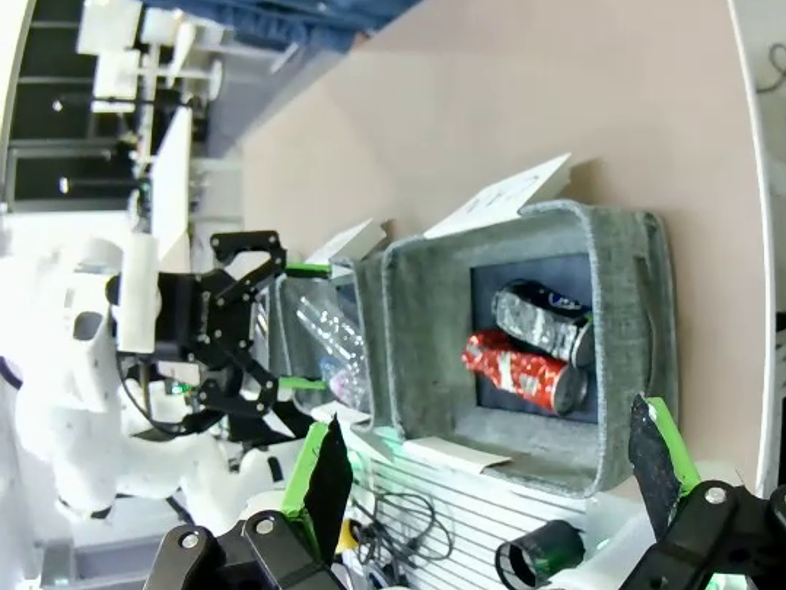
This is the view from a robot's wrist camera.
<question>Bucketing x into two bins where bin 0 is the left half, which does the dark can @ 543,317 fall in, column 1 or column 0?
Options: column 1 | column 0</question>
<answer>column 1</answer>
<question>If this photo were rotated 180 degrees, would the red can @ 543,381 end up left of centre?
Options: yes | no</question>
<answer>yes</answer>
